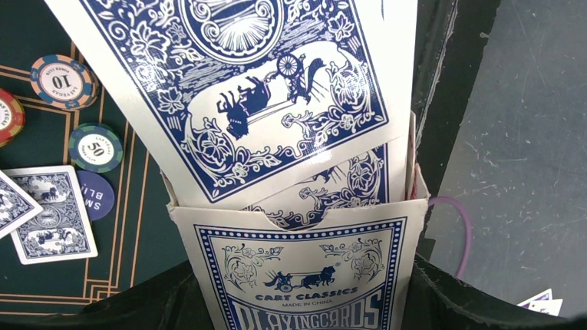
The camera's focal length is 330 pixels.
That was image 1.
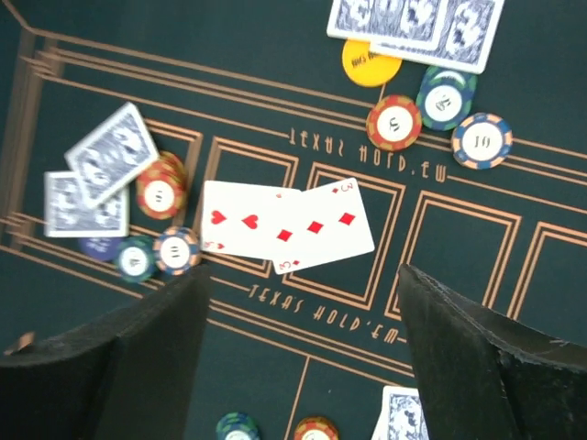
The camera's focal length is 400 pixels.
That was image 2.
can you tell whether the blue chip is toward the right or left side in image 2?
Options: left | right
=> left
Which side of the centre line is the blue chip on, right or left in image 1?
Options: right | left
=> left
